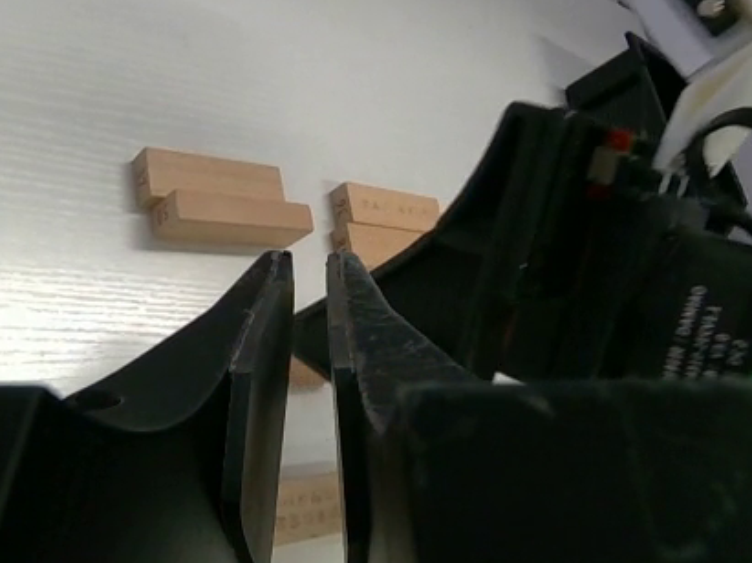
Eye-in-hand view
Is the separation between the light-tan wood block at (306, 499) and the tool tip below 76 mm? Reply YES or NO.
NO.
